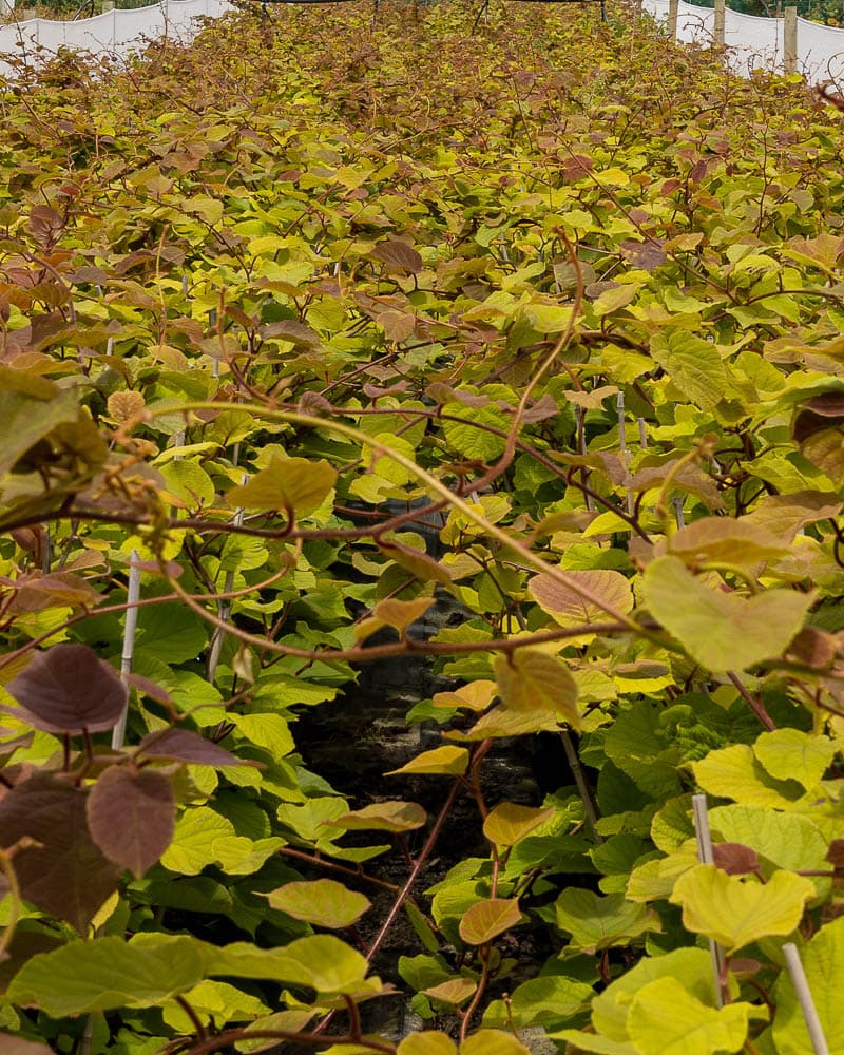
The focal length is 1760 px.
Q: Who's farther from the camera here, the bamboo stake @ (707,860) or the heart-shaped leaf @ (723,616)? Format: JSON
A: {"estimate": "bamboo stake"}
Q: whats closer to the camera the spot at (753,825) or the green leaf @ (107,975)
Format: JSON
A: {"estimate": "green leaf @ (107,975)"}
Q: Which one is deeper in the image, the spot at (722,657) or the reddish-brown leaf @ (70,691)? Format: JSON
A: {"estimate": "reddish-brown leaf @ (70,691)"}
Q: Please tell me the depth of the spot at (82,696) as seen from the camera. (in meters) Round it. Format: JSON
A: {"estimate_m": 1.4}
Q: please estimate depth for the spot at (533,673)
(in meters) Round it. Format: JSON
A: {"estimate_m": 1.4}
